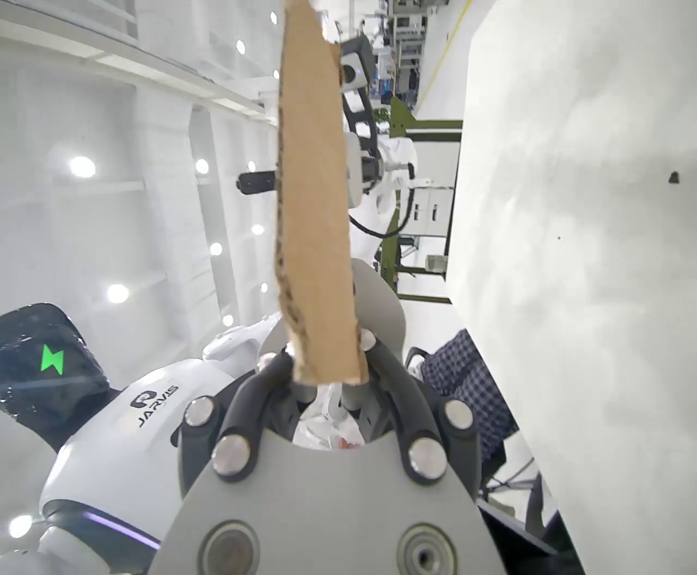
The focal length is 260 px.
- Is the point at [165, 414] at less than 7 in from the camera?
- no
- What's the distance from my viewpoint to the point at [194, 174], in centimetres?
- 437.2 cm
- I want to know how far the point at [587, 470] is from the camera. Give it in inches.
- 7.8 in
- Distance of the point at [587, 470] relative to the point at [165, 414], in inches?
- 18.8 in
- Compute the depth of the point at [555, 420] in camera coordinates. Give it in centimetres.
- 24.8 cm
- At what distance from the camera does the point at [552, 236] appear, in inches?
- 10.4 in
